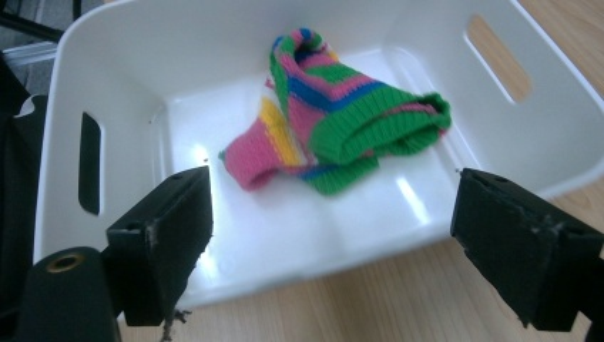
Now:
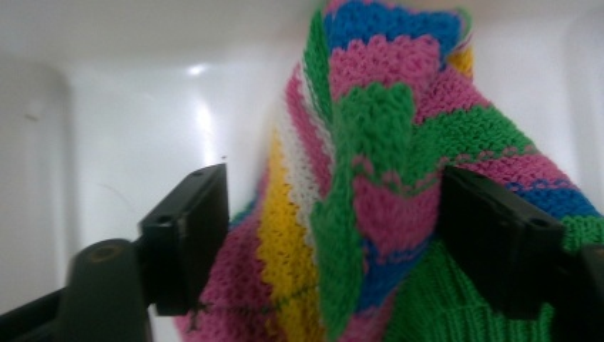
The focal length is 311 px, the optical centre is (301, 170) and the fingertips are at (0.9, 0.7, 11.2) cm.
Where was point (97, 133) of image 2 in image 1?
[180, 123]
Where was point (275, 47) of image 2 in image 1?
[259, 71]
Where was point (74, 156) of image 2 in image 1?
[169, 134]
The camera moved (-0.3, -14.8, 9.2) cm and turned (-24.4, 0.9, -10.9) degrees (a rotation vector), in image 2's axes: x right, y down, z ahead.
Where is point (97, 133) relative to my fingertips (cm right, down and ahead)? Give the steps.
Same point in image 1: (180, 123)
Lens distortion: small
With the camera's turn undone = (180, 123) rotated by (24.4, -0.9, 10.9) degrees = (177, -62)
Parallax in y = -62 - 133 = -195 px
Pixels from centre = -62 - 170 = -232 px
Depth = (focal length · move down - pixels from centre · move ahead) / parallax = (311 · (-14.8) - (-232) · 9.2) / (-195) = (-4602.8 - (-2134.4)) / (-195) = -2468.4 / (-195) = 12.7 cm
Right of the camera = (x - centre x) · depth / focal length = (97 - 301) · 12.7 / 311 = -8.3 cm
Down from the camera = (y - centre y) · depth / focal length = (133 - 170) · 12.7 / 311 = -1.5 cm
Offset = (right, down, depth) - fingertips = (-8.3, -1.5, 12.7) - (0.9, 0.7, 11.2) = (-9.2, -2.2, 1.5) cm
If I closed now, would that point be between the fingertips? no
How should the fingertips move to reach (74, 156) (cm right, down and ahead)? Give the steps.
Same point in image 1: (169, 134)
Lens distortion: small
With the camera's turn undone = (169, 134) rotated by (24.4, -0.9, 10.9) degrees = (164, -49)
Parallax in y = -49 - 156 = -205 px
Pixels from centre = -49 - 170 = -219 px
Depth = (focal length · move down - pixels from centre · move ahead) / parallax = (311 · (-14.8) - (-219) · 9.2) / (-205) = (-4602.8 - (-2014.8)) / (-205) = -2588 / (-205) = 12.6 cm
Right of the camera = (x - centre x) · depth / focal length = (74 - 301) · 12.6 / 311 = -9.2 cm
Down from the camera = (y - centre y) · depth / focal length = (156 - 170) · 12.6 / 311 = -0.6 cm
Offset = (right, down, depth) - fingertips = (-9.2, -0.6, 12.6) - (0.9, 0.7, 11.2) = (-10.1, -1.3, 1.4) cm
If I closed now, would that point be between the fingertips? no
